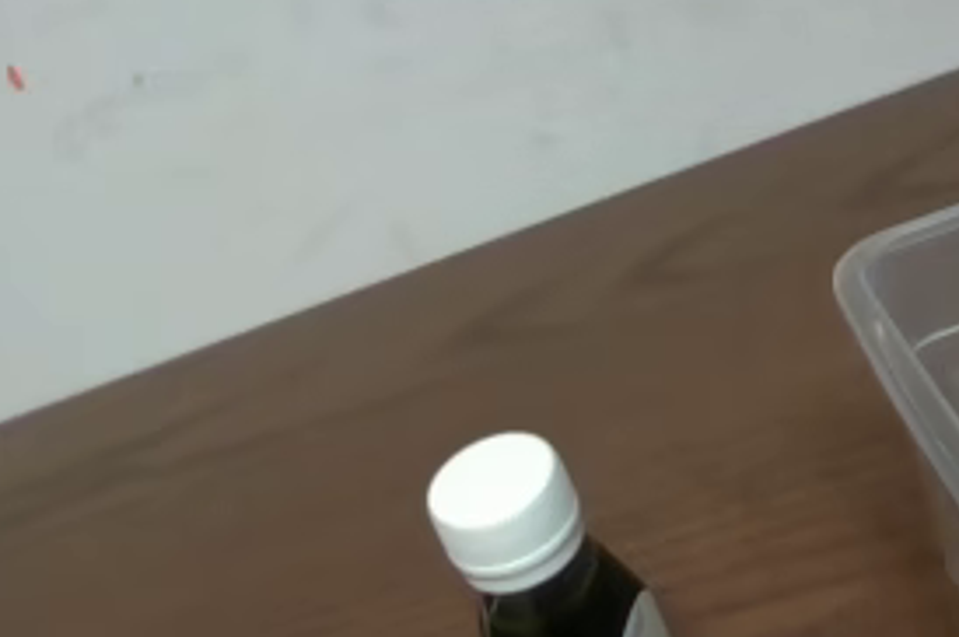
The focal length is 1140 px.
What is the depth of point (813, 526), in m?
0.363
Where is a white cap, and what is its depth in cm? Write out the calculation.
Position in the image: (505, 495)
Edge pixels: (472, 443), (540, 578)
Apparent span = √((540 − 472)² + (578 − 443)²) = 151 px
Actual span ≈ 3.3 cm
Distance from the camera = focal length × actual span ÷ apparent span = 1140 × 3.3 ÷ 151 = 24.9 cm
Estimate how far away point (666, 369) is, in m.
0.466
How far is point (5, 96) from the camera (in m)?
0.553
